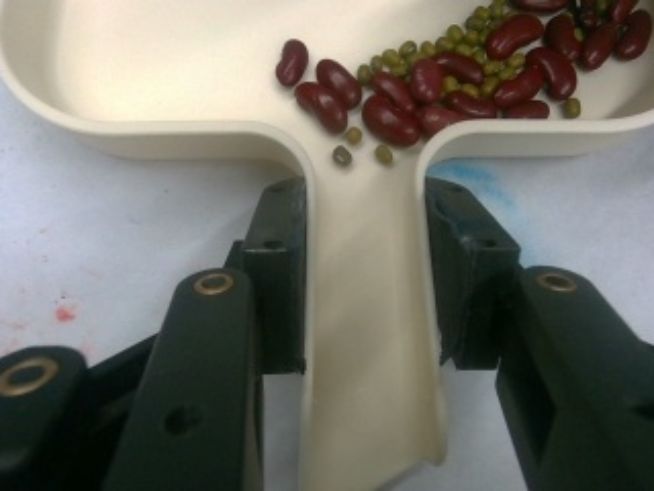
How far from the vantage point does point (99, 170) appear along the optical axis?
120 mm

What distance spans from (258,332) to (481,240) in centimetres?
3.9

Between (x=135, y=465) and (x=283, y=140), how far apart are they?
2.66 inches

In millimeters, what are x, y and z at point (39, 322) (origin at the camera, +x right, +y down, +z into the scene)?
(-71, 19, 111)

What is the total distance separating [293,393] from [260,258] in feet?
0.134

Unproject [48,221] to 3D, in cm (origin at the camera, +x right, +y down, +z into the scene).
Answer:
(-7.2, -0.6, 11.6)

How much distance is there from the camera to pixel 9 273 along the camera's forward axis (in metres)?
0.113

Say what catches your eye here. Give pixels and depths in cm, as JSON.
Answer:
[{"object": "dustpan", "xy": [213, 62], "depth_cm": 12.1}]

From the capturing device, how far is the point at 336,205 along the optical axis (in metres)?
0.107

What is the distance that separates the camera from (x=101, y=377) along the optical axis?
0.203 ft

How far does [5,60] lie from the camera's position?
0.097 m

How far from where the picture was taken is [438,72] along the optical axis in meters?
0.110

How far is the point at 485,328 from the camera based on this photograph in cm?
7.5

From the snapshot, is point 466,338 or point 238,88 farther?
point 238,88

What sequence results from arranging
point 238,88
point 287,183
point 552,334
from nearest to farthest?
point 552,334 < point 287,183 < point 238,88

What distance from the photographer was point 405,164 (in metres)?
0.109

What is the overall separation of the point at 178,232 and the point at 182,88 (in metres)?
0.038

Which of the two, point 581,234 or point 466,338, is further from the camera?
point 581,234
